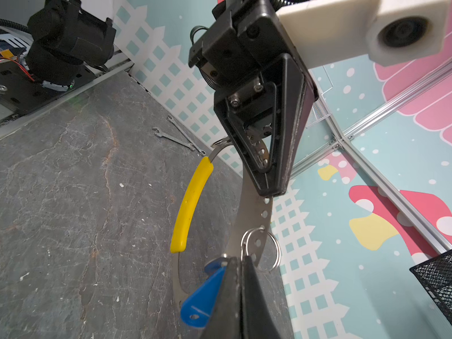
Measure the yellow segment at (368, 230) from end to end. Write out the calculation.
Real size ≈ 9.7 cm
Edge pixels: (357, 239), (384, 219)
Apparent size = sqrt((384 - 357)^2 + (239 - 219)^2) = 34 px
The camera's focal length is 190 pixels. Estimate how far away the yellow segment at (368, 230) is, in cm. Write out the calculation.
Distance = focal length * real size / apparent size = 190 * 9.7 / 34 = 54.2 cm
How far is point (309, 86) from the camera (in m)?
0.14
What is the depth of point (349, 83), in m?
0.71
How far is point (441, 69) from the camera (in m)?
0.68
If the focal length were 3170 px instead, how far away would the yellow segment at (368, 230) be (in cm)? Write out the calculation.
Distance = focal length * real size / apparent size = 3170 * 9.7 / 34 = 904.4 cm
